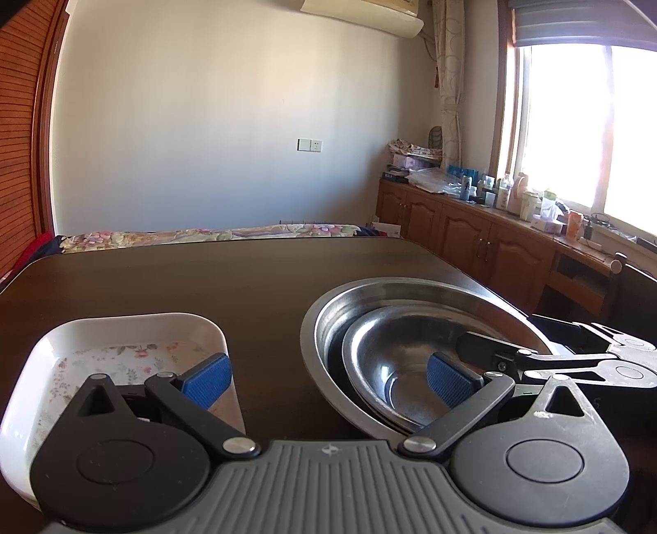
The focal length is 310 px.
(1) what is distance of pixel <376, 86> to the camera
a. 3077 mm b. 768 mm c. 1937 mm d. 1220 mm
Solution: c
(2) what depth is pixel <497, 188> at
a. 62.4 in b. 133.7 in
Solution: a
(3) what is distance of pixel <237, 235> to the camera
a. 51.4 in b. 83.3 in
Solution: a
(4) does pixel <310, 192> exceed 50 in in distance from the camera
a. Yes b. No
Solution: a
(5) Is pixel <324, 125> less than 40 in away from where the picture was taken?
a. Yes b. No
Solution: b
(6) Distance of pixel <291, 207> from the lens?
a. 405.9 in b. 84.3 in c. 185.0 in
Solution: b
